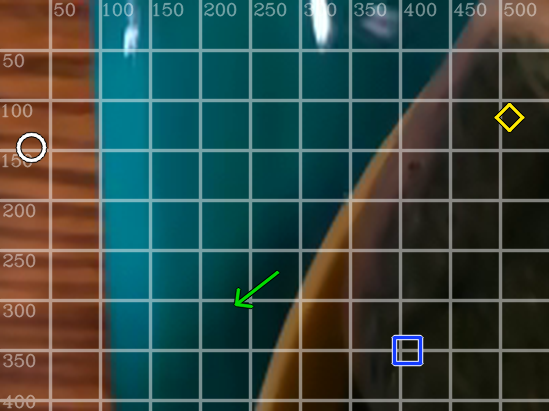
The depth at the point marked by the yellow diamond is 7.0cm.
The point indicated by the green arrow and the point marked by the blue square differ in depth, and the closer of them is the point marked by the blue square.
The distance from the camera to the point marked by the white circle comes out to 10.6cm.
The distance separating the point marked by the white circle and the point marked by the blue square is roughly 5.3cm.
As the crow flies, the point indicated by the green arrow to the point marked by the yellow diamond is 4.6cm.
